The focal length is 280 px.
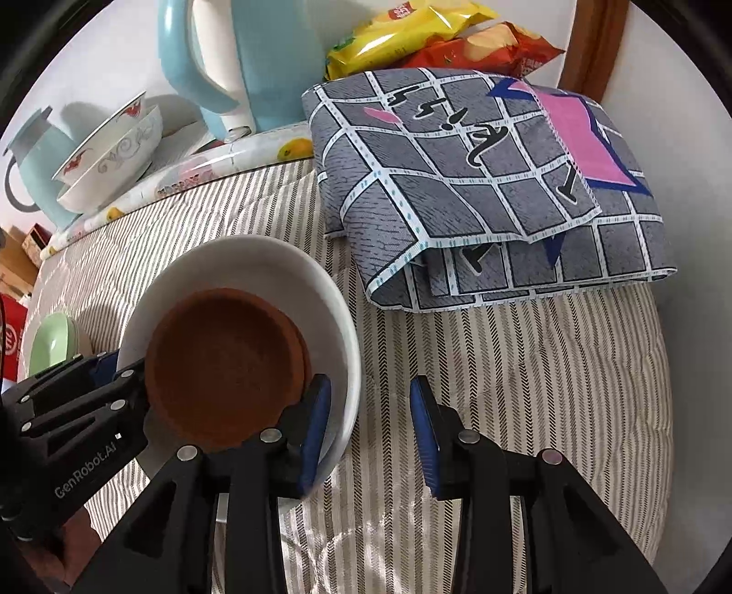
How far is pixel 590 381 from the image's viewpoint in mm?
133

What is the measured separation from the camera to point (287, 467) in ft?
0.207

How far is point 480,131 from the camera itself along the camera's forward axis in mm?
148

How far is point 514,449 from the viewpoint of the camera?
0.125 meters

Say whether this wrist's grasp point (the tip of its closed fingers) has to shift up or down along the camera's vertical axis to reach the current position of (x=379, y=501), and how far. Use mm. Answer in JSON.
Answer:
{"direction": "down", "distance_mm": 62}

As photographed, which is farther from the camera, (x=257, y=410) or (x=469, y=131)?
(x=469, y=131)

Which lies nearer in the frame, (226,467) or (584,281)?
(226,467)

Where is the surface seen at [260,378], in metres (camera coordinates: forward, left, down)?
(0.115, 0.049, 0.030)

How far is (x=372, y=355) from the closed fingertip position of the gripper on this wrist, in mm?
24

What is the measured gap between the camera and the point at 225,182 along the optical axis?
21.4 centimetres

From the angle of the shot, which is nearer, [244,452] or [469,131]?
[244,452]

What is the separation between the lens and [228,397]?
0.356ft

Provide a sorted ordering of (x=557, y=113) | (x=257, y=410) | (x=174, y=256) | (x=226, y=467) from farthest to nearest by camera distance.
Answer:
(x=174, y=256), (x=557, y=113), (x=257, y=410), (x=226, y=467)

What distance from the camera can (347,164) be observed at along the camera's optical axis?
0.122 m

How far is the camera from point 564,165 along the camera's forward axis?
13.9 centimetres

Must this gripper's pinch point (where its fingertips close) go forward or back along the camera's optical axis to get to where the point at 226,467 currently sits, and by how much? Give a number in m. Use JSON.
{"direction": "back", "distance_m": 0.069}

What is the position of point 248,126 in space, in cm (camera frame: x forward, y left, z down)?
(19.7, 11.2, -16.9)

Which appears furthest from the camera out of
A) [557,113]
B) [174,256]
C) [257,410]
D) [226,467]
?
[174,256]

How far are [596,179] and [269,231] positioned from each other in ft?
0.791

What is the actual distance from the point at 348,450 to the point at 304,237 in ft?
0.443

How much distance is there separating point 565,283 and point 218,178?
0.988 ft

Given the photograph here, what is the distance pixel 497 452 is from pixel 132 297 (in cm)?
27.5

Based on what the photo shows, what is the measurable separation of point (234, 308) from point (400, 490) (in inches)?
4.71

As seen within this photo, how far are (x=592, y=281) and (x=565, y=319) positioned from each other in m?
0.036

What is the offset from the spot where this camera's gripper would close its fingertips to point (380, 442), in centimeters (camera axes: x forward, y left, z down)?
(0.4, -0.3, 3.0)

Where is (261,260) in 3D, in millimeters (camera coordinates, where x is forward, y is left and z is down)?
(119, 50, -23)

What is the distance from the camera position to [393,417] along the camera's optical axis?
13.7cm
